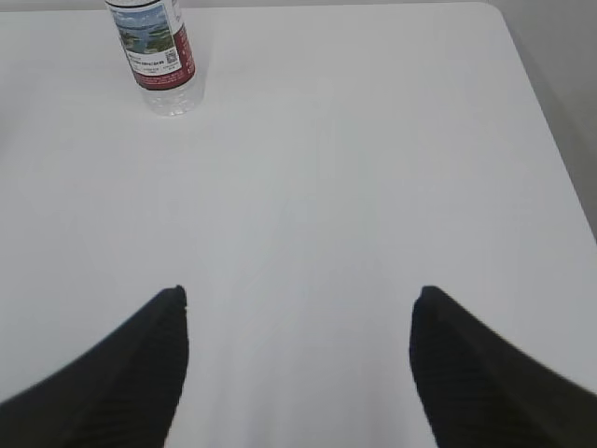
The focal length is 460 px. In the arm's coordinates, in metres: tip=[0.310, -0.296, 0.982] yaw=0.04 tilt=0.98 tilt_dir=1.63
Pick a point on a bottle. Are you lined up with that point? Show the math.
Bottle: at (150, 25)
Going straight down, the gripper lands at: (302, 415)
Offset right in the image ≈ -0.125 m
Offset up in the image ≈ 0.310 m
Image right, in the arm's axes = (cos(yaw), sin(yaw)) = (cos(0.04), sin(0.04)) = (0.999, 0.040)
Image up, in the arm's axes = (-sin(yaw), cos(yaw)) = (-0.040, 0.999)
Move = offset right · image right + offset up · image up = -0.125 · (0.999, 0.040) + 0.310 · (-0.040, 0.999) = (-0.137, 0.305) m
Target = tip + move = (0.310, -0.296) + (-0.137, 0.305) = (0.173, 0.009) m
Distance to move = √((-0.137)² + 0.305²) = 0.334 m
Lined up (within 0.02 m)? 0.334 ≥ 0.02, so no
